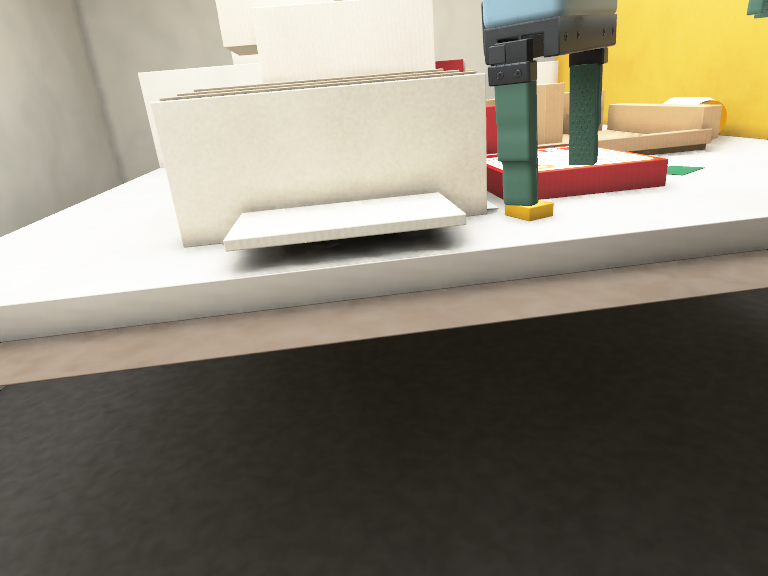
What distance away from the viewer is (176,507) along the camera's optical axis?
1317 millimetres

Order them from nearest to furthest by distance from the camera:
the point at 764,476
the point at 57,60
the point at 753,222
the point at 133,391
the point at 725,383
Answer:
the point at 753,222 < the point at 764,476 < the point at 725,383 < the point at 133,391 < the point at 57,60

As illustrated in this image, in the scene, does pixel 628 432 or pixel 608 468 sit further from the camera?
pixel 628 432

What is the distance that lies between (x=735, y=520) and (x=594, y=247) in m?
0.880

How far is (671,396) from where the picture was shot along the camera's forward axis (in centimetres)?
158.5

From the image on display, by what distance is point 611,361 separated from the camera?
5.926 ft

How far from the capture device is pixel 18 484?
4.768ft

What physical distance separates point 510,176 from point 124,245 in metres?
0.753

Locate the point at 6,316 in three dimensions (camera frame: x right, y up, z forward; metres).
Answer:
(-0.470, -0.036, 0.634)

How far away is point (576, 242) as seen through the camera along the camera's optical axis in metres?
0.689

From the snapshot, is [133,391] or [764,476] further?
[133,391]

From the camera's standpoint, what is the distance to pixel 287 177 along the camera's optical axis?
2.608 feet

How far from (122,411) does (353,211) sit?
4.727 ft

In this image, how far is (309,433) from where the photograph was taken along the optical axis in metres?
1.562

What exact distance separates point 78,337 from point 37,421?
4.705ft

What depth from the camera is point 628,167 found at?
3.025 feet

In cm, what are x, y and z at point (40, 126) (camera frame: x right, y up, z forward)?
(-167.4, 78.7, 247.9)

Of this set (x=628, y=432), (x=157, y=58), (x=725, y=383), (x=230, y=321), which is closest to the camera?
(x=230, y=321)

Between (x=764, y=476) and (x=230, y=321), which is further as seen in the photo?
(x=764, y=476)

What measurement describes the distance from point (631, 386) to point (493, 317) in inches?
50.81

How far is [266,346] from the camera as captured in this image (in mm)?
571

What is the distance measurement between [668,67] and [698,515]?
1.414m

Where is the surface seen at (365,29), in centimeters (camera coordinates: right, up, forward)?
(-4.1, 57.9, 114.0)
